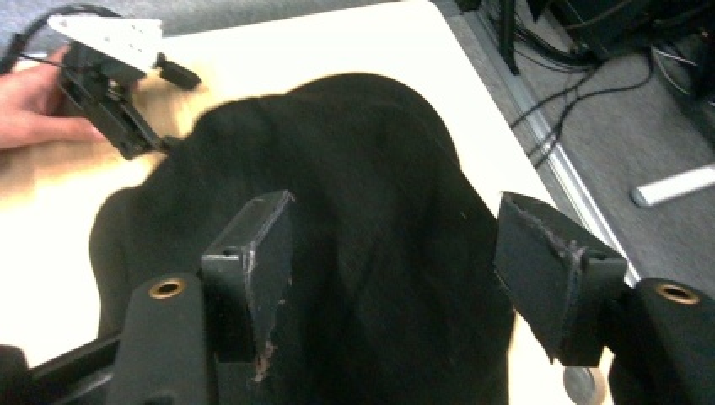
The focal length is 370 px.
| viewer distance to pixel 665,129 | 1.349 m |
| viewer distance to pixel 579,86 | 1.365 m |
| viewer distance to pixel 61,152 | 0.386 m |
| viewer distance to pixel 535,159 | 1.204 m |
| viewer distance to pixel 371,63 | 0.494 m |
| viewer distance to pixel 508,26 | 1.235 m |
